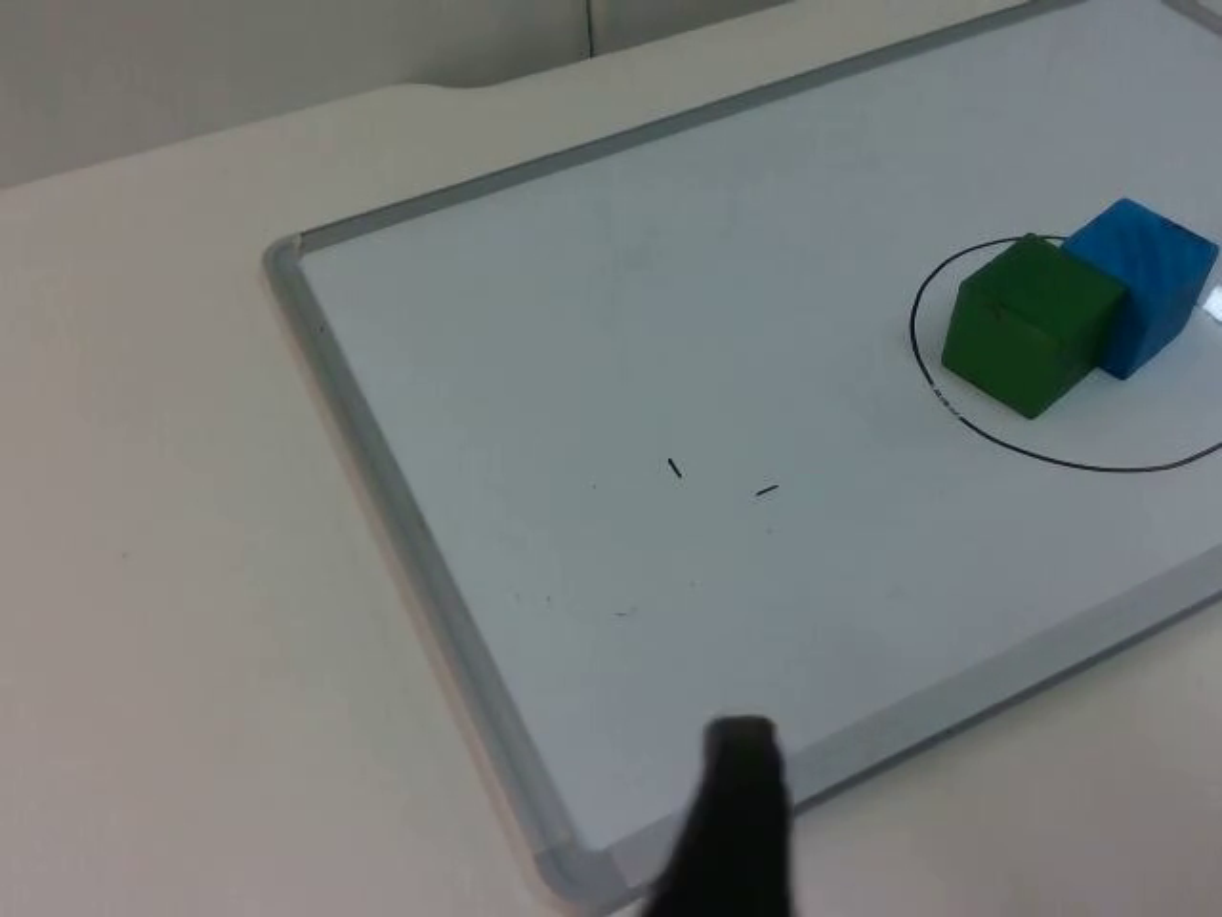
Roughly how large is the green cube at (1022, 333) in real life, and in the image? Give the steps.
Physical span ~ 6.7 cm
Edge pixels: (987, 393), (1070, 254)
Apparent span = sqrt((1070 - 987)**2 + (393 - 254)**2) = 162 px
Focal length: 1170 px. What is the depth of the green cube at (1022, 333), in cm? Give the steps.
Depth = focal length * physical span / apparent span = 1170 * 6.7 / 162 = 48.4 cm
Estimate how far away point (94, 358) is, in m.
0.570
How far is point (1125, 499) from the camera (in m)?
0.484
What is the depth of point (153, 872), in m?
0.398
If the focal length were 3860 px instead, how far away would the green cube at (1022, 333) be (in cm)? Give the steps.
Depth = focal length * physical span / apparent span = 3860 * 6.7 / 162 = 159.6 cm
